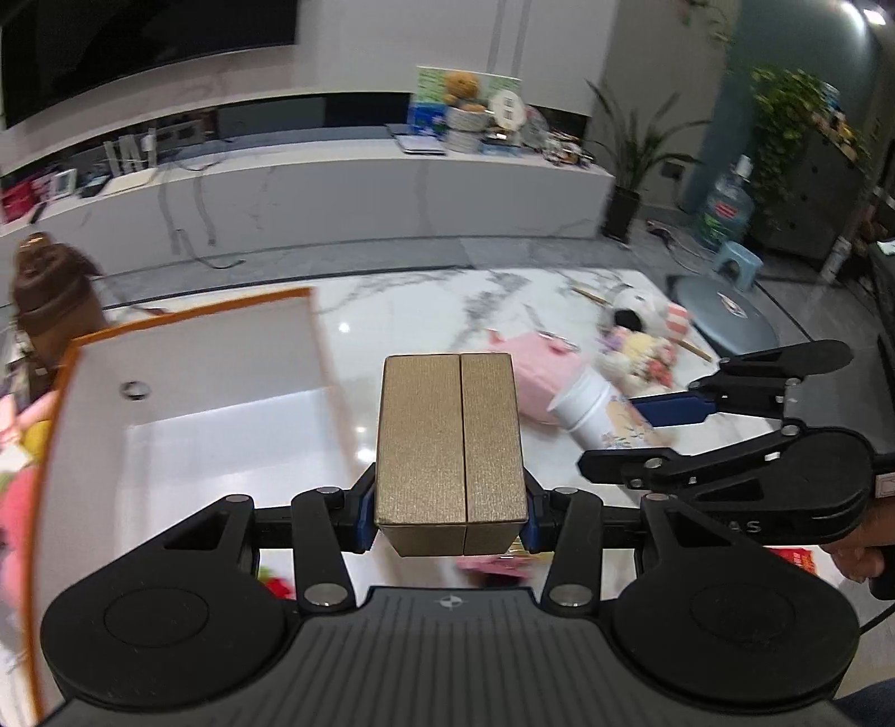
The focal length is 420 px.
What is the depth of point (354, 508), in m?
0.104
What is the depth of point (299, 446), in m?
0.333
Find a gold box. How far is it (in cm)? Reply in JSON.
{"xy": [451, 442], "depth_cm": 11.9}
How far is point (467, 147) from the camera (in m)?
1.309
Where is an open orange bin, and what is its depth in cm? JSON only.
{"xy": [185, 392], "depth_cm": 31.5}
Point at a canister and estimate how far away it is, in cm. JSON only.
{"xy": [588, 406], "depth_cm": 20.0}
